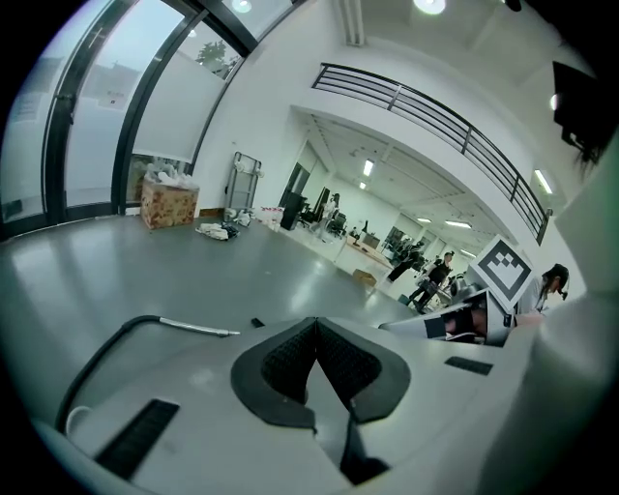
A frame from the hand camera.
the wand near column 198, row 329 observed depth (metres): 0.65
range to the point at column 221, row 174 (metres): 1.80
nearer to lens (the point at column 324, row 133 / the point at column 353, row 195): point at column 324, row 133
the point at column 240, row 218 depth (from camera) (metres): 2.27
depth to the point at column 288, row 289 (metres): 1.42
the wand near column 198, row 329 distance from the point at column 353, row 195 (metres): 6.77
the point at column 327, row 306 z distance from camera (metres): 1.43
